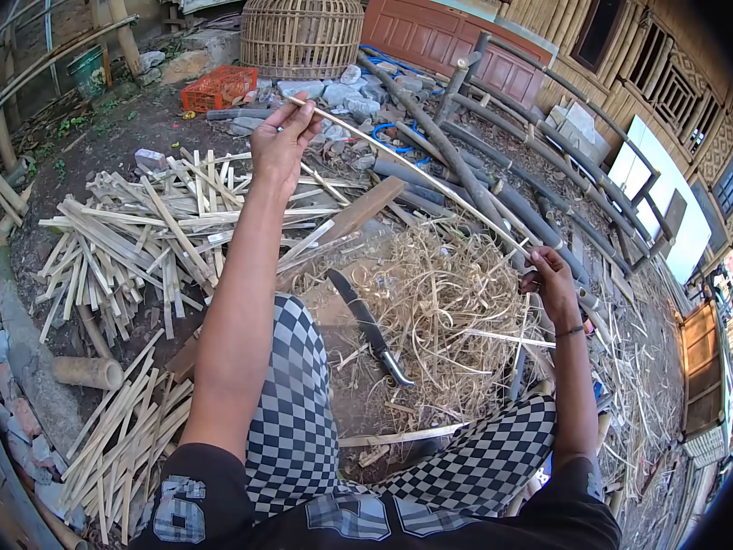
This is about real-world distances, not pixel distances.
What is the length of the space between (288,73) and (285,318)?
64.00 inches

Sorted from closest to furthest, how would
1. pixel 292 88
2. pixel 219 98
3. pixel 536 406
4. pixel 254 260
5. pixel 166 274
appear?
pixel 254 260 → pixel 536 406 → pixel 166 274 → pixel 219 98 → pixel 292 88

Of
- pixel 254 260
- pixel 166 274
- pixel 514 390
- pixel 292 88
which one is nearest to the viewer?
pixel 254 260

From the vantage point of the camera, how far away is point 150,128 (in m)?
0.93

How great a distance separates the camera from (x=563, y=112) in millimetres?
1952

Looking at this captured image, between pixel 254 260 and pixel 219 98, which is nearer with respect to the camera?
pixel 254 260

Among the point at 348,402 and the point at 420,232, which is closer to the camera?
the point at 348,402

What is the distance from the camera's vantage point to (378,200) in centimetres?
96.3

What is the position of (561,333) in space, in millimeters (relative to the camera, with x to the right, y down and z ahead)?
(331, 98, 385)

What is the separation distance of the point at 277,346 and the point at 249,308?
0.07 metres

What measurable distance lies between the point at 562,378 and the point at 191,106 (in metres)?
1.88

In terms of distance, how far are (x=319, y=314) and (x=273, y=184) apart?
19.37 inches

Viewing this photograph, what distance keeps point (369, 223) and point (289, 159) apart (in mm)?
664

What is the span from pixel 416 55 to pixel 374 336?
2.66 meters

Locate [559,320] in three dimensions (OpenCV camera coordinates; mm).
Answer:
(325, 77, 389)

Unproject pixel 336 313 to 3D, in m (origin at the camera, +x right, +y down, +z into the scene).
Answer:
(-0.080, 0.104, 0.758)

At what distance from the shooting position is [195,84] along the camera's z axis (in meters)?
1.06

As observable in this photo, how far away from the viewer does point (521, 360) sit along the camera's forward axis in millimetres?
832

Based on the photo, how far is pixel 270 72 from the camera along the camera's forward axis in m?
1.31

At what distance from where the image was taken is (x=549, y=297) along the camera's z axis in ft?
1.34

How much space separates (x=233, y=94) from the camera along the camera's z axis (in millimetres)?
1161

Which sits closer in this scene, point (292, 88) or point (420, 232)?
point (420, 232)

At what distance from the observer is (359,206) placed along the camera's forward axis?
934 millimetres
